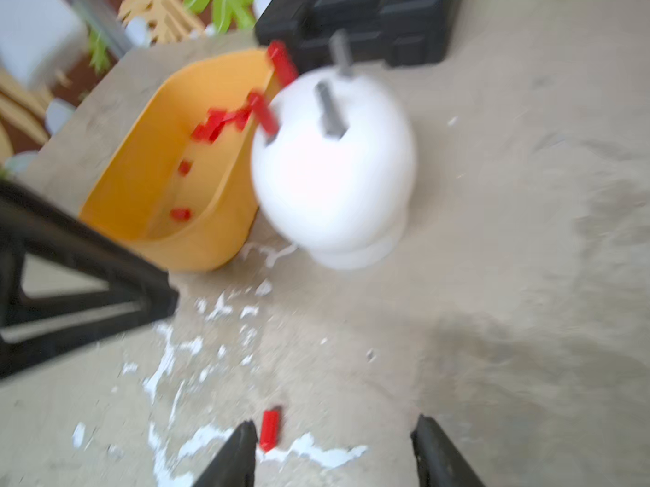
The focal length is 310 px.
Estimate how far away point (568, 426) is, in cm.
17.3
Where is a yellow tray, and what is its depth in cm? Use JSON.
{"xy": [141, 187], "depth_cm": 34.9}
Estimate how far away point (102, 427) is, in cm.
25.9
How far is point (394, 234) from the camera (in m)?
0.243
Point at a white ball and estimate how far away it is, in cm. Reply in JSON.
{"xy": [334, 187], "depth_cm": 17.7}
